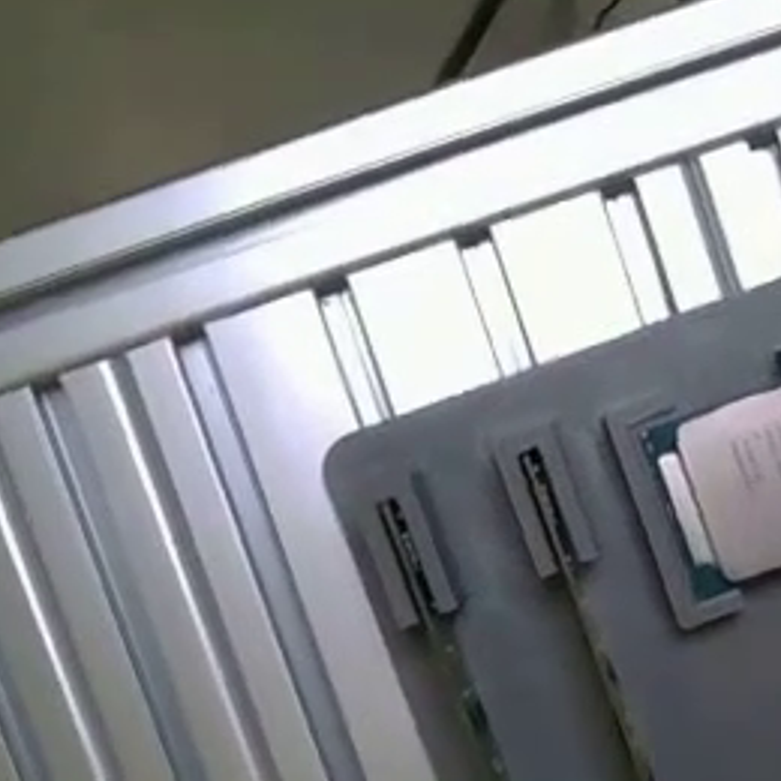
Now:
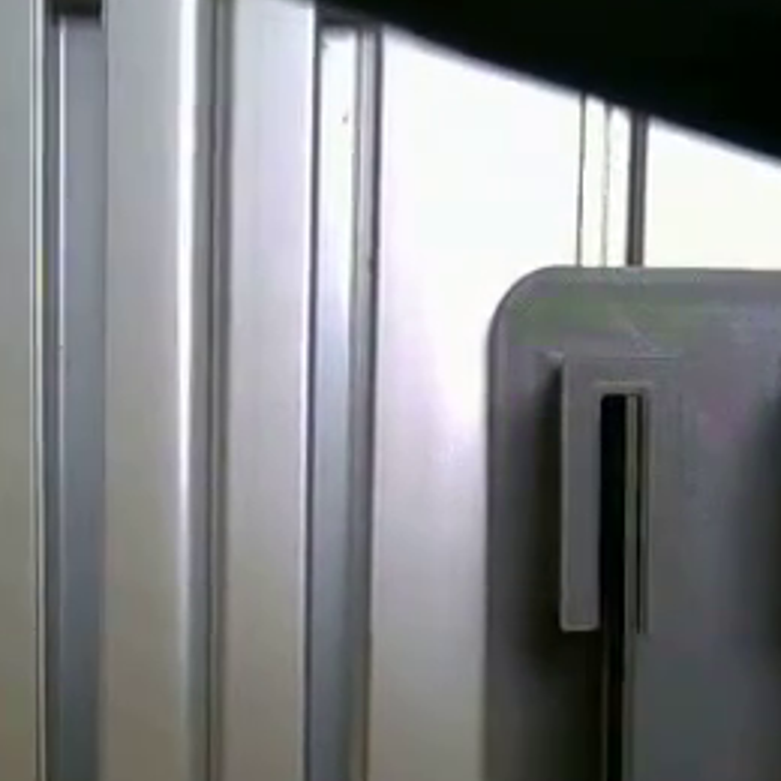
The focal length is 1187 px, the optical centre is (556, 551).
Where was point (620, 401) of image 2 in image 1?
[382, 505]
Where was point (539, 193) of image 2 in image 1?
[327, 400]
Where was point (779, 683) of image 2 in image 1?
[548, 613]
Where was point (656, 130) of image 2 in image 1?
[375, 340]
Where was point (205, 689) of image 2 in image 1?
[251, 728]
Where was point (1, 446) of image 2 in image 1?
[97, 639]
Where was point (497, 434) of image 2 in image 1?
[349, 535]
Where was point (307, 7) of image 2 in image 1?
[167, 346]
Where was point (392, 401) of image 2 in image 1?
[290, 539]
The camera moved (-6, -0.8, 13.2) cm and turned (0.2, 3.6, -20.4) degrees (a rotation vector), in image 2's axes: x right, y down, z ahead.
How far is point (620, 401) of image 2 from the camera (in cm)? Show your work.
In image 1: (382, 505)
Lens distortion: small
Corrected for the turn = (382, 505) rotated by (-0.2, -3.6, 20.4) degrees = (333, 437)
Parallax in x = 333 − 620 = -287 px
Pixels from centre = 333 − 556 = -223 px
Depth = (focal length × move right − pixels from centre × move ahead) ÷ parallax = (1187 × (-6) − (-223) × 13.2) ÷ (-287) = (-7122 − (-2943.6)) ÷ (-287) = -4178.4 ÷ (-287) = 14.6 cm
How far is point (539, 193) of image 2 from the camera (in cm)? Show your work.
In image 1: (327, 400)
Lens distortion: small
Corrected for the turn = (327, 400) rotated by (-0.2, -3.6, 20.4) degrees = (318, 318)
Parallax in x = 318 − 539 = -221 px
Pixels from centre = 318 − 556 = -238 px
Depth = (focal length × move right − pixels from centre × move ahead) ÷ parallax = (1187 × (-6) − (-238) × 13.2) ÷ (-221) = (-7122 − (-3141.6)) ÷ (-221) = -3980.4 ÷ (-221) = 18.0 cm
